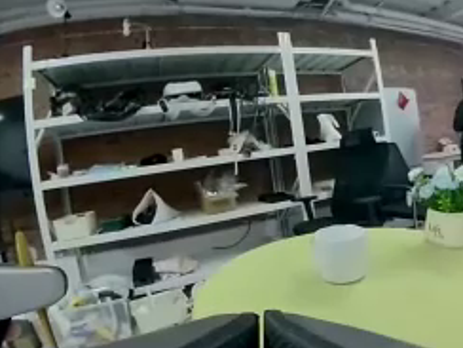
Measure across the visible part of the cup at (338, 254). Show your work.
True span ≈ 10.0 cm
Endpoints: (315, 254), (367, 254)
Span in the image = 367 − 315 = 52 px
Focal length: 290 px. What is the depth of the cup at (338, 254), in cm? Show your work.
Depth = focal length × true span ÷ span in the image = 290 × 10.0 ÷ 52 = 55.8 cm
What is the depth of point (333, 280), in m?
0.538
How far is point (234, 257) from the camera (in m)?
2.689
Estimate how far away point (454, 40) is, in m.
4.310
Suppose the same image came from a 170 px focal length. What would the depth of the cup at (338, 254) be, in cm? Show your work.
Depth = focal length × true span ÷ span in the image = 170 × 10.0 ÷ 52 = 32.7 cm
